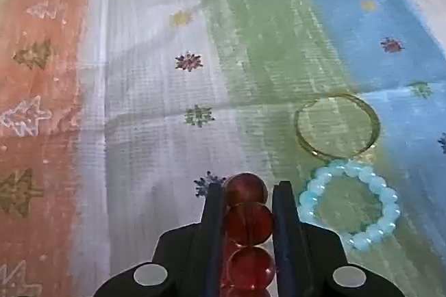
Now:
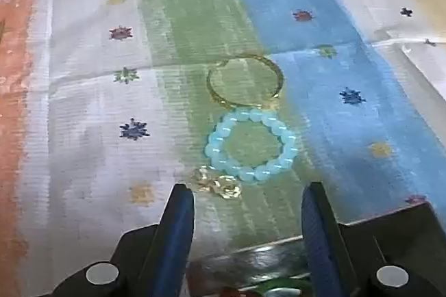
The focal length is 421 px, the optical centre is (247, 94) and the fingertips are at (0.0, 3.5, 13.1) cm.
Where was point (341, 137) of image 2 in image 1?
[442, 195]
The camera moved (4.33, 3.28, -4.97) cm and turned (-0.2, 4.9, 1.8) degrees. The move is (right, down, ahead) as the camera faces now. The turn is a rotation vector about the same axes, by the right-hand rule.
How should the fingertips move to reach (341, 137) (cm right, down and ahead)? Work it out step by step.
In image 1: (442, 195)
Lens distortion: too large to triangulate
Depth ≈ 33.7 cm
Right of the camera ≈ 7.7 cm
Down from the camera ≈ 3.5 cm
Offset = (right, down, depth) − fingertips = (7.7, 3.5, 33.7) − (0.0, 3.5, 13.1) = (7.7, 0.0, 20.6) cm
Is that point where the fingertips would close? no
